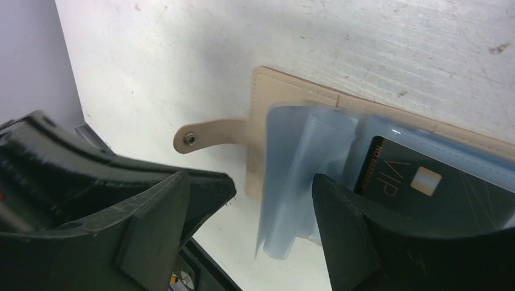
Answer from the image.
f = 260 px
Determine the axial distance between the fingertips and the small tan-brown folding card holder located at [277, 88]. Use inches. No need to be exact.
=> 2 in
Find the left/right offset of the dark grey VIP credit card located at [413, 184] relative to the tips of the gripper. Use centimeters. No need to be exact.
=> right: 7 cm
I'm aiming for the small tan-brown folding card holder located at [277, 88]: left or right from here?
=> right
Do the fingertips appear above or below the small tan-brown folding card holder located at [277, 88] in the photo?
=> below
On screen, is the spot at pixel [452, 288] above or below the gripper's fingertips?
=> below
